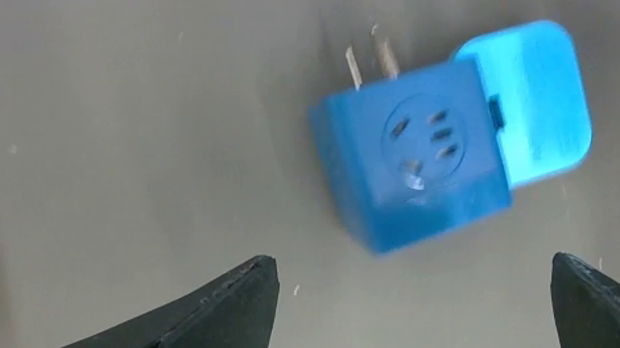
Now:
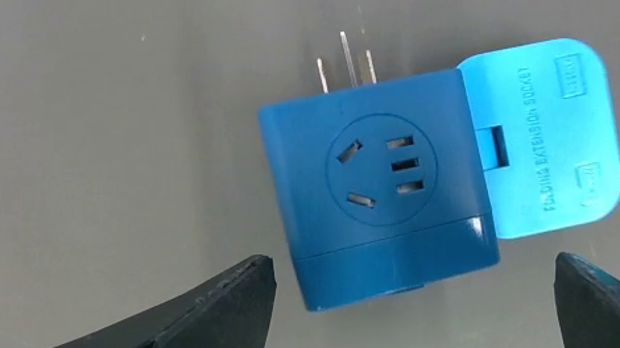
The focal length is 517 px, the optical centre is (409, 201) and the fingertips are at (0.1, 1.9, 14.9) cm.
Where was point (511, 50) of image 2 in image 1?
[503, 33]
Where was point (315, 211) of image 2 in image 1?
[376, 178]
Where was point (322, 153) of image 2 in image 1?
[379, 131]
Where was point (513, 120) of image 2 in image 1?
[508, 91]
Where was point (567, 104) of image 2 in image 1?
[548, 77]
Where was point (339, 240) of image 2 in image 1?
[396, 196]
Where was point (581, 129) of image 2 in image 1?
[558, 96]
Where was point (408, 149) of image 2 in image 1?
[443, 122]
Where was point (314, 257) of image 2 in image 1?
[378, 211]
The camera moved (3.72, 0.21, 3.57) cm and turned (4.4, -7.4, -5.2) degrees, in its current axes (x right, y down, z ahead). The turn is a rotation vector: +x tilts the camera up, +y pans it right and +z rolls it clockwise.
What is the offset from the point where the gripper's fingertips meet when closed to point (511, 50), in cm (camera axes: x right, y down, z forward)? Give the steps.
Same point in image 1: (503, 33)
Lens distortion: small
Corrected for the turn = (503, 33) rotated by (-4.4, 7.4, 5.2) degrees = (585, 83)
Parallax in x = 585 − 511 = 74 px
Pixels from centre = 585 − 409 = 176 px
Depth = (focal length × move right − pixels from centre × move ahead) ÷ parallax = (517 × 3.72 − 176 × 3.57) ÷ 74 = (1923.24 − 628.32) ÷ 74 = 1294.92 ÷ 74 = 17.5 cm
Right of the camera = (x − centre x) × depth ÷ focal length = (511 − 409) × 17.5 ÷ 517 = 3.5 cm
Down from the camera = (y − centre y) × depth ÷ focal length = (50 − 201) × 17.5 ÷ 517 = -5.1 cm
Offset = (right, down, depth) − fingertips = (3.5, -5.1, 17.5) − (0.1, 1.9, 14.9) = (3.4, -7.0, 2.6) cm
Would the fingertips close on that exact spot? no
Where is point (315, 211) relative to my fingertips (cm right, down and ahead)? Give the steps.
Same point in image 1: (376, 178)
Lens distortion: small
Corrected for the turn = (376, 178) rotated by (-4.4, 7.4, 5.2) degrees = (443, 218)
Parallax in x = 443 − 315 = 128 px
Pixels from centre = 443 − 409 = 34 px
Depth = (focal length × move right − pixels from centre × move ahead) ÷ parallax = (517 × 3.72 − 34 × 3.57) ÷ 128 = (1923.24 − 121.38) ÷ 128 = 1801.86 ÷ 128 = 14.1 cm
Right of the camera = (x − centre x) × depth ÷ focal length = (315 − 409) × 14.1 ÷ 517 = -2.6 cm
Down from the camera = (y − centre y) × depth ÷ focal length = (211 − 201) × 14.1 ÷ 517 = 0.3 cm
Offset = (right, down, depth) − fingertips = (-2.6, 0.3, 14.1) − (0.1, 1.9, 14.9) = (-2.7, -1.6, -0.8) cm
Would the fingertips close on that exact spot? maybe
